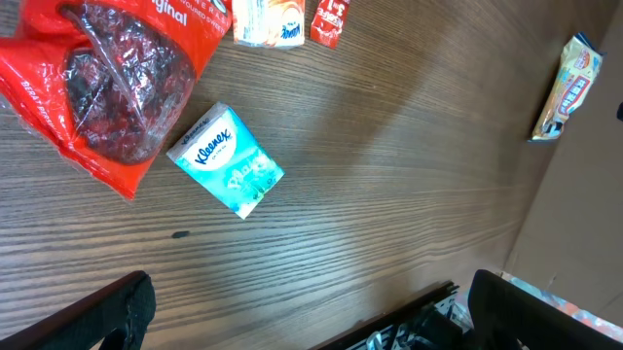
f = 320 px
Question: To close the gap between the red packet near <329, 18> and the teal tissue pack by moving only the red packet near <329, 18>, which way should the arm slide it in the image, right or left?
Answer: Left

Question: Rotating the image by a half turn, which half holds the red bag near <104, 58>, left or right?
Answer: Right

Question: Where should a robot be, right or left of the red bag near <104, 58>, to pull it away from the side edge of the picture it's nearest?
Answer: Right

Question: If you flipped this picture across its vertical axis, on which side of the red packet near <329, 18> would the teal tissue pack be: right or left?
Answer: Right

